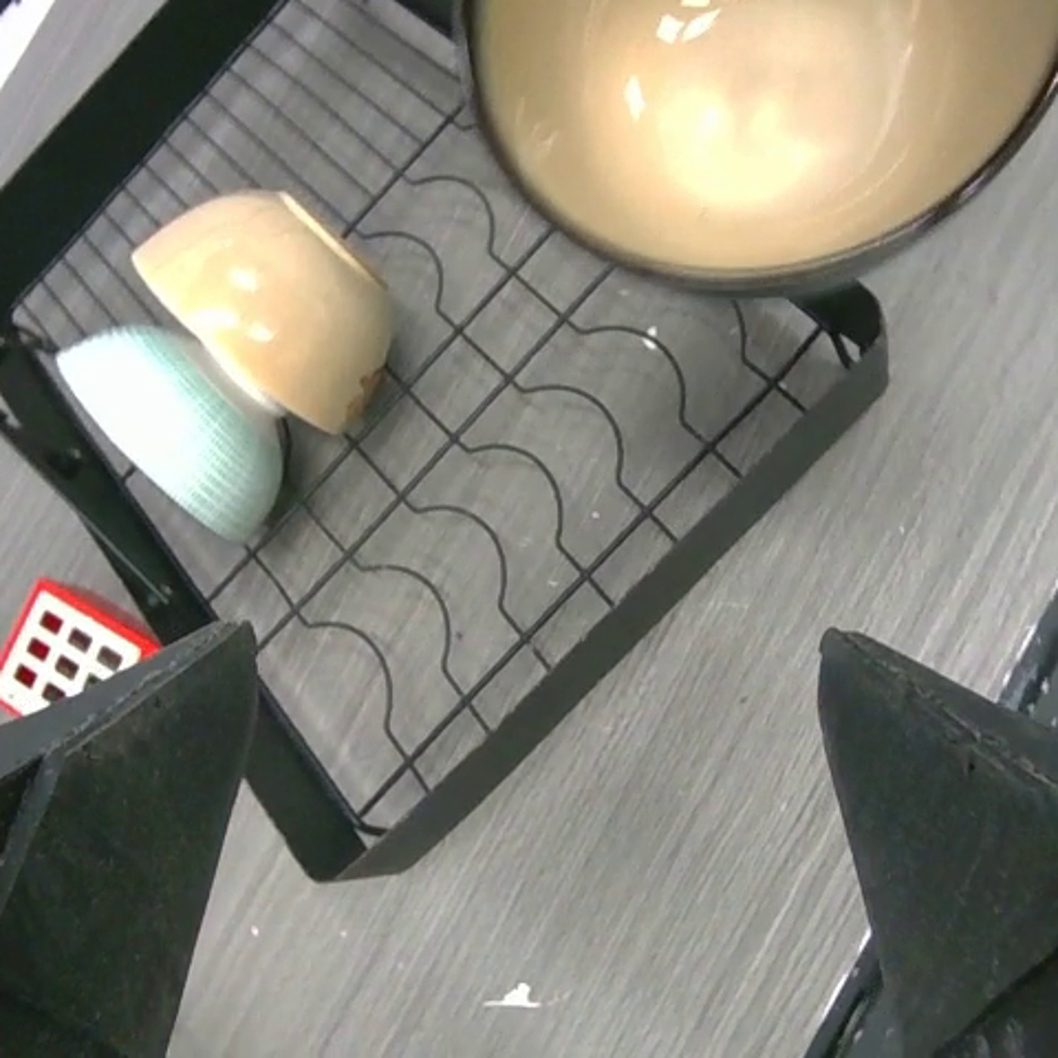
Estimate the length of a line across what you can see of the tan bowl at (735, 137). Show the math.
Real size ≈ 10.4 cm
Edges: (492, 144), (1015, 144)
Size in the image = 1015 - 492 = 523 px
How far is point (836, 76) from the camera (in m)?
0.23
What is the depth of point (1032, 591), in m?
0.34
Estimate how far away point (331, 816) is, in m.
0.38
